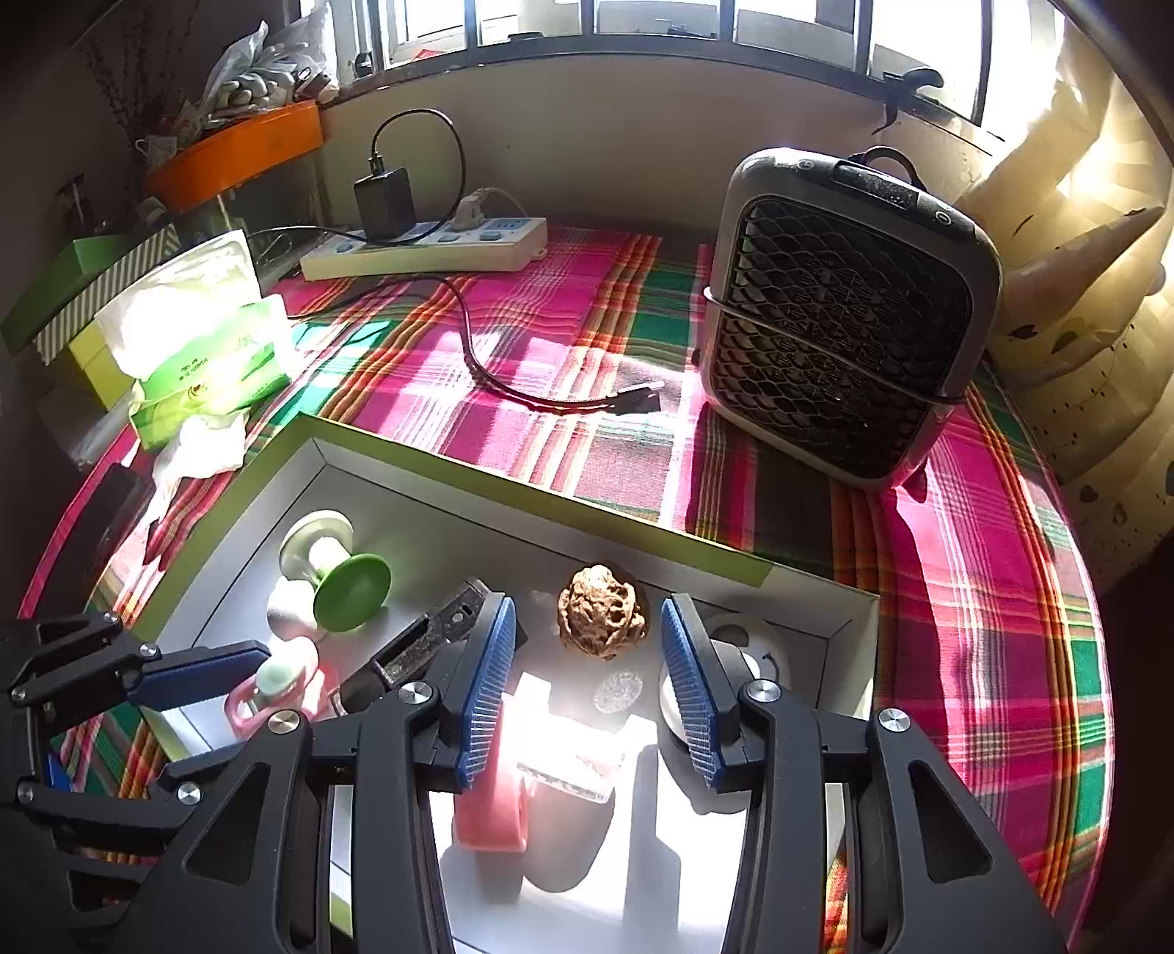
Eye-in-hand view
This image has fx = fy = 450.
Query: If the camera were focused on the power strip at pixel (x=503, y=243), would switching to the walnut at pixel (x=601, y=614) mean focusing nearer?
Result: yes
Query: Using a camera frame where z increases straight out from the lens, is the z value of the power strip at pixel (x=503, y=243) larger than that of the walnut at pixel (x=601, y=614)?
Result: yes
